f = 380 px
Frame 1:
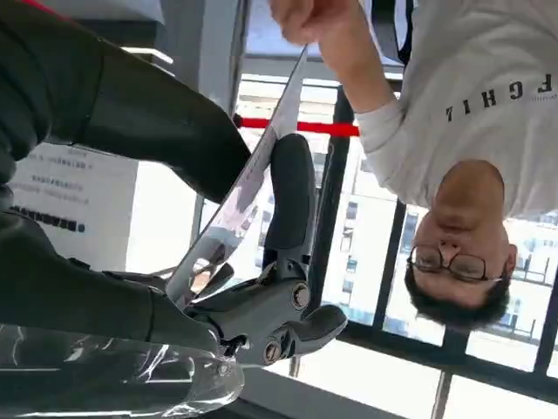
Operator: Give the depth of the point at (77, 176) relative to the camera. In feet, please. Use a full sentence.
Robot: The point at (77, 176) appears at a camera distance of 10.4 ft.
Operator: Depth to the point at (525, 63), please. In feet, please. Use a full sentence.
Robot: In camera coordinates, the point at (525, 63) has a depth of 2.4 ft.
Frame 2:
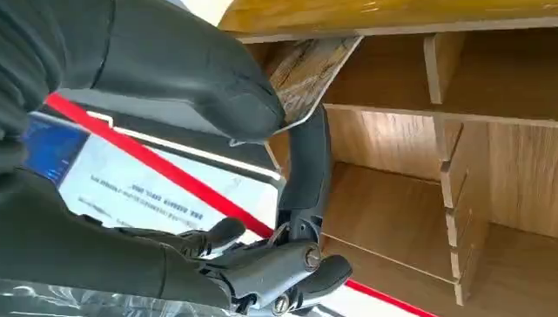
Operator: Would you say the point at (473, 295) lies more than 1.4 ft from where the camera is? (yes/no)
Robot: no
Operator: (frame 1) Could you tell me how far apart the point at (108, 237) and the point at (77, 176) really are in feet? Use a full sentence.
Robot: A straight line from the point at (108, 237) to the point at (77, 176) would be 2.0 ft long.
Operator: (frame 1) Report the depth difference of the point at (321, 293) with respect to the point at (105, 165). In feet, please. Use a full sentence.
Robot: The extra depth of the point at (321, 293) over the point at (105, 165) is 2.2 ft.
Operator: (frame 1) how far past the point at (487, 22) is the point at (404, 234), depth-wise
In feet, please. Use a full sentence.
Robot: Relative to the point at (487, 22), the point at (404, 234) is further back by 9.0 ft.
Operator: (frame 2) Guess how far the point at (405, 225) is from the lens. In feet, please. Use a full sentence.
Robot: As far as I can tell, the point at (405, 225) is 0.8 ft from the camera.
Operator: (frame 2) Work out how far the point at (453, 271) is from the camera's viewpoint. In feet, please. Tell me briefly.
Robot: The depth of the point at (453, 271) is 0.7 ft.
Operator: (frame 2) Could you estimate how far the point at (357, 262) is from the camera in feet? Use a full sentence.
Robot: The photo places the point at (357, 262) at a depth of 0.9 ft.
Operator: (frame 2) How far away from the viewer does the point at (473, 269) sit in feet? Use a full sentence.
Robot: The camera is separated from the point at (473, 269) by 0.7 ft.
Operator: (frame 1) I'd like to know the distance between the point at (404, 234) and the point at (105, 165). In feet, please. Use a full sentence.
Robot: The Euclidean distance from the point at (404, 234) to the point at (105, 165) measures 8.8 ft.
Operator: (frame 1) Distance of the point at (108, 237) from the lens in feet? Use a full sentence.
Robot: The range from the camera to the point at (108, 237) is 10.1 ft.
